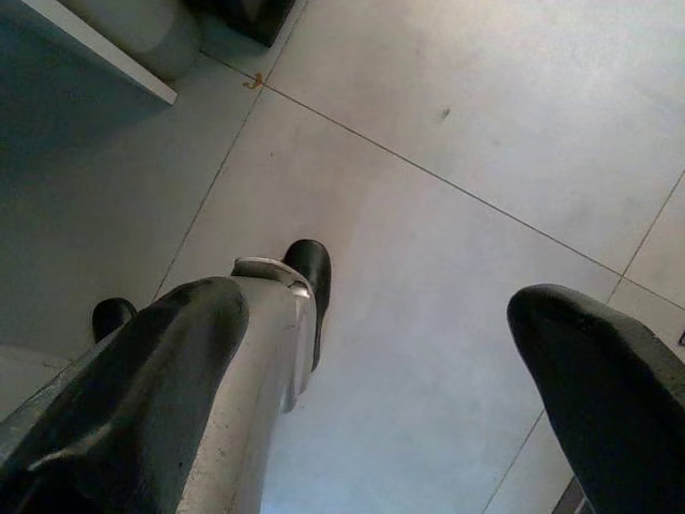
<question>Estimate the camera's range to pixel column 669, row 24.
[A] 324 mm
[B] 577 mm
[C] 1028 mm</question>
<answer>[B]</answer>
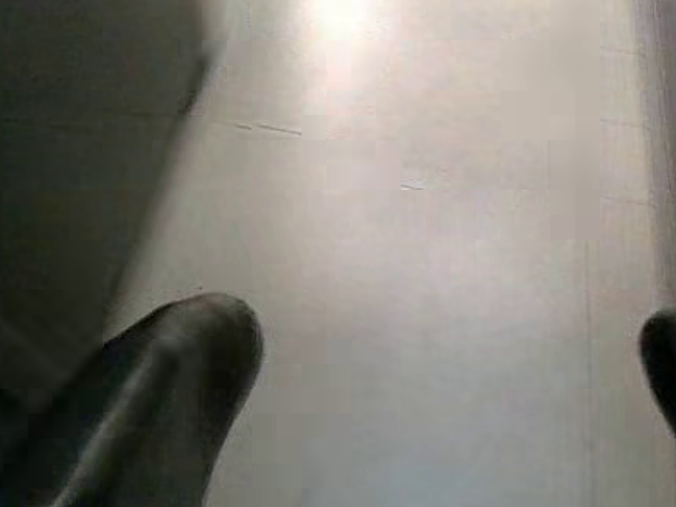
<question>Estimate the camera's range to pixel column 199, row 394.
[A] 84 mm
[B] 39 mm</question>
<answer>[A]</answer>
